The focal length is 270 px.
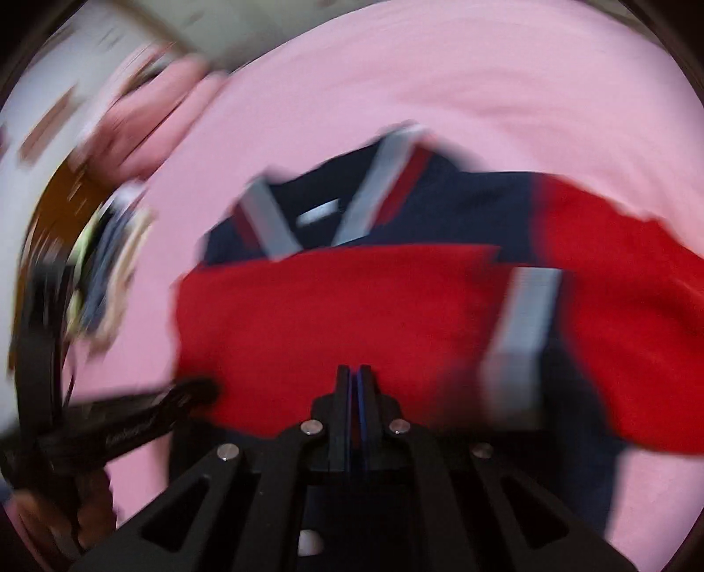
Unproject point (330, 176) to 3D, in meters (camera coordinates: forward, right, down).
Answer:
(0.162, -0.013, -0.080)

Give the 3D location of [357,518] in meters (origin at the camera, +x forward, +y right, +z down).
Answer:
(0.088, 0.003, 0.095)

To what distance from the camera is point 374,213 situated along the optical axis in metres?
0.142

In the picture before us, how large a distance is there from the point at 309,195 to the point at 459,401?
0.147 m

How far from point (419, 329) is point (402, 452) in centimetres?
5.5

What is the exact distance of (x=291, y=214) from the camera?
166 mm

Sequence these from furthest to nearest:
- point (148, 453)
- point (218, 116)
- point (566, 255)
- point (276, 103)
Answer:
point (218, 116) → point (276, 103) → point (148, 453) → point (566, 255)

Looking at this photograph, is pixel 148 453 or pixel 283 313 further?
pixel 148 453

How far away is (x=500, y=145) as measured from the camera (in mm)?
122

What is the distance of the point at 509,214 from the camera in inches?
4.31

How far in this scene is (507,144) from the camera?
0.395 ft

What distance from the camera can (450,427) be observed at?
9.4cm

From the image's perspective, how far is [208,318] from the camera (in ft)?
0.591

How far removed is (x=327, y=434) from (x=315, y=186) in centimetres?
14.8

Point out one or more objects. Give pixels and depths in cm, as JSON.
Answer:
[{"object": "red sleeve", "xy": [335, 317], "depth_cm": 13.4}]

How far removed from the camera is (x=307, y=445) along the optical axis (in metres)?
0.071

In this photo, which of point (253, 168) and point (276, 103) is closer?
point (253, 168)

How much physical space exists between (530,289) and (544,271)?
11 millimetres
